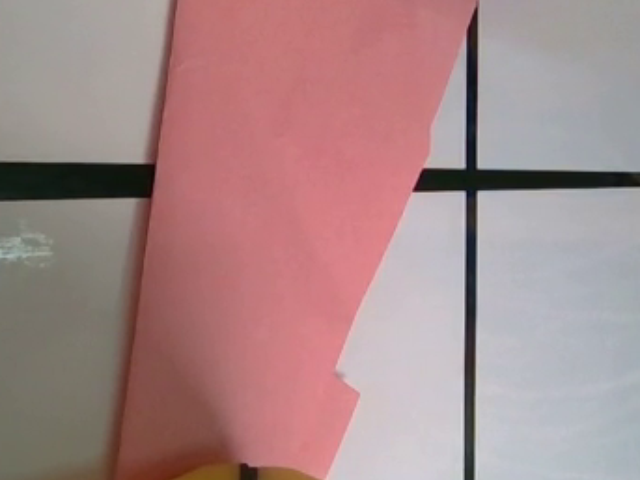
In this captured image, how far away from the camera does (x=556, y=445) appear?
0.172 meters

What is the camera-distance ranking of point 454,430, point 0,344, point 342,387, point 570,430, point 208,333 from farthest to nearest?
1. point 570,430
2. point 454,430
3. point 342,387
4. point 208,333
5. point 0,344

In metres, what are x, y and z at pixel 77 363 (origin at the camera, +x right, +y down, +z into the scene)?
(-0.027, 0.014, 0.080)

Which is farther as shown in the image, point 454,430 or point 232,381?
point 454,430

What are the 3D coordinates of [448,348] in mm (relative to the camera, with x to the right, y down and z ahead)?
(23, 19, 136)

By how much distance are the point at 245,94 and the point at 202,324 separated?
0.100 ft

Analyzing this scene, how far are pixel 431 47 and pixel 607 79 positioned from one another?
2.95 inches

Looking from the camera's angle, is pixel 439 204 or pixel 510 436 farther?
pixel 510 436

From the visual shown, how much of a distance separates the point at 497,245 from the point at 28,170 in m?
0.098

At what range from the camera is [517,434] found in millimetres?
158

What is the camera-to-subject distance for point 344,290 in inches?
4.49

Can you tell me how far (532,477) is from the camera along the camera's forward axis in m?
0.164

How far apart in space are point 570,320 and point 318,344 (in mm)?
85

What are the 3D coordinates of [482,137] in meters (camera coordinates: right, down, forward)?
(0.030, -0.019, 0.142)

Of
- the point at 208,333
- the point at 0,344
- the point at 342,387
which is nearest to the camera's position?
the point at 0,344

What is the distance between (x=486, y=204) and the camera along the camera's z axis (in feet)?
0.474

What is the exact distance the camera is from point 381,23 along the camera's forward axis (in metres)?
0.117

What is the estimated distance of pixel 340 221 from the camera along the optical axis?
0.113 meters

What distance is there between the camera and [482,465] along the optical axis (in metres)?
0.147

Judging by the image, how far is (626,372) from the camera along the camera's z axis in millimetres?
200

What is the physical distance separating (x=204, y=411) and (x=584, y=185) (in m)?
0.118
